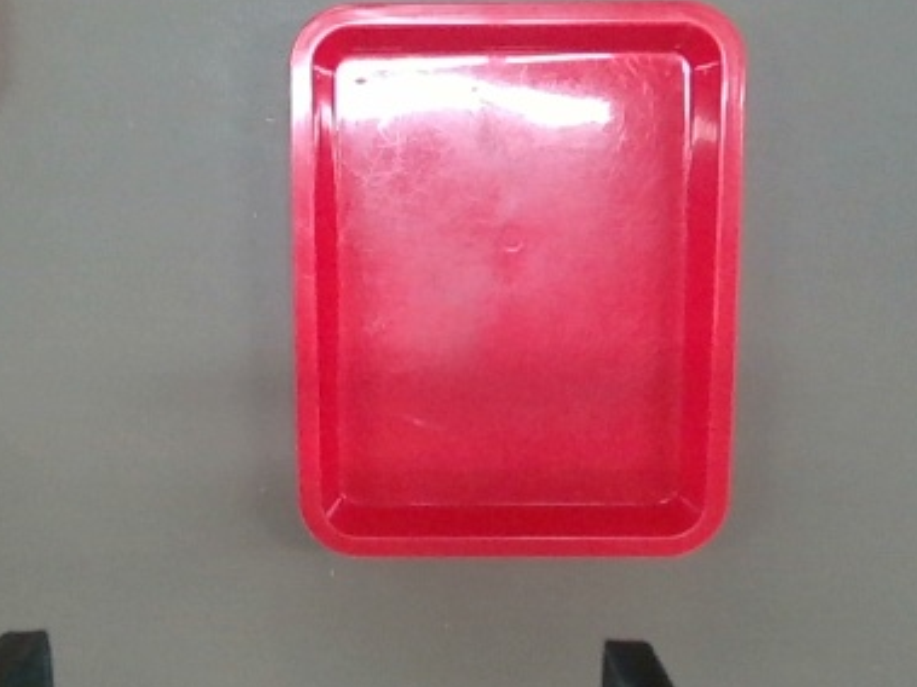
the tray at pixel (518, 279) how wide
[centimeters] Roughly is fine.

27 cm.

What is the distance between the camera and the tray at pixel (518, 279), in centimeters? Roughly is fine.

59 cm.

